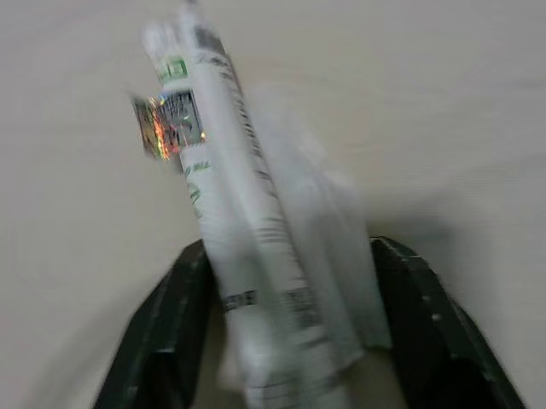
Could you figure out which of the spot at 131,351 and the spot at 421,184 is farther away? the spot at 421,184
Please tell me the depth of the spot at 334,380 as seen from the camera. (in m) 0.080 m
I'm trying to figure out if the spot at 223,237 or the spot at 144,357 is closer to the camera. Which? the spot at 144,357
Is the spot at 382,152 nearer than 0.06 m to the camera or not? no
how far between the spot at 334,380 and the spot at 382,152
(in m) 0.069 m
